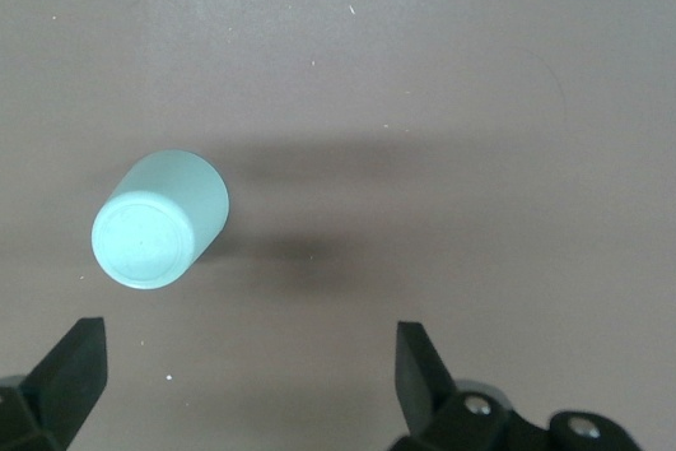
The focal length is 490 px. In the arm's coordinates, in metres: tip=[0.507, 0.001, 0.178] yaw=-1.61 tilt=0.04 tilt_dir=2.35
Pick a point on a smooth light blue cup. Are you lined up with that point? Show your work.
Smooth light blue cup: pixel (164, 212)
Going straight down, the gripper lands at: (277, 201)
Gap right in the picture ≈ -0.057 m
Gap up in the picture ≈ 0.015 m (measured in the arm's xy plane; from this camera angle, the point appears below the landing spot)
Picture right, in the arm's axes = (cos(yaw), sin(yaw)) = (cos(-1.61), sin(-1.61)) = (-0.039, -0.999)
Picture up, in the arm's axes = (-sin(yaw), cos(yaw)) = (0.999, -0.039)
Move = gap right × picture right + gap up × picture up = -0.057 × (-0.039, -0.999) + 0.015 × (0.999, -0.039) = (0.017, 0.056) m
Target = tip + move = (0.507, 0.001) + (0.017, 0.056) = (0.524, 0.057) m
Length of the move = √(0.017² + 0.056²) = 0.059 m
Lined up (within 0.02 m)? 0.059 ≥ 0.02, so no
